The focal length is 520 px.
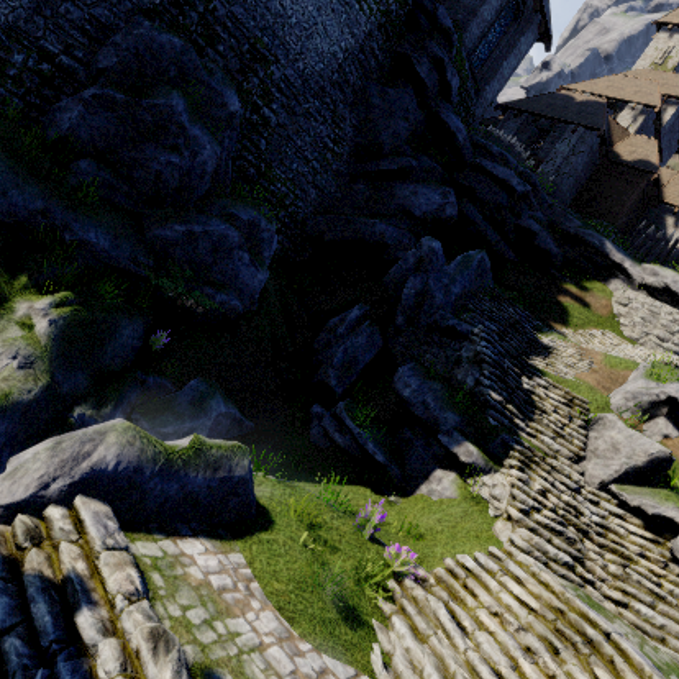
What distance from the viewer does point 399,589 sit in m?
8.52

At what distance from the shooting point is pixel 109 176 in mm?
12986

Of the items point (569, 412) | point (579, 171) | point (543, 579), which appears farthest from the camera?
point (579, 171)

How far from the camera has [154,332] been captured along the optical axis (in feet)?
44.4

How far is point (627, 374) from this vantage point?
1837 centimetres

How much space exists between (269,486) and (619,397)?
39.5 feet

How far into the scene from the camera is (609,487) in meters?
13.1

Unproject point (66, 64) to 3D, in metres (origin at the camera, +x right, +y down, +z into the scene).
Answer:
(-7.56, -7.56, 13.78)

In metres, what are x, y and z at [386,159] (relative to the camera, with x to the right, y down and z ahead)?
(1.99, -8.04, 23.73)

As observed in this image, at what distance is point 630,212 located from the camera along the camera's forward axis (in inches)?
1343

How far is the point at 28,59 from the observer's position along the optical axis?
1343 cm

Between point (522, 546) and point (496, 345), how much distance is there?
7.04m

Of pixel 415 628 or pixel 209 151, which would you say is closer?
pixel 415 628

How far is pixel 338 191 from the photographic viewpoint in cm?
2355

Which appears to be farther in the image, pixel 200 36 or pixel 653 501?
pixel 200 36

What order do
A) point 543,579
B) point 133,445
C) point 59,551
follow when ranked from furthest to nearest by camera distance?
1. point 543,579
2. point 133,445
3. point 59,551

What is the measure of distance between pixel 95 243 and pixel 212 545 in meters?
8.17

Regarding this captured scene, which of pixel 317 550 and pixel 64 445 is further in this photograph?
pixel 317 550

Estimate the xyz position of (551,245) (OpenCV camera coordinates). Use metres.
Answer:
(10.23, -4.60, 26.63)

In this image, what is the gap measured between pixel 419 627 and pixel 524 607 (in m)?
1.90

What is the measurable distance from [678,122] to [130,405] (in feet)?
151

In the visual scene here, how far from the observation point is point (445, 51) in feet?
74.4

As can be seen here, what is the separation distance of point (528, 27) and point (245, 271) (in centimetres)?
2210
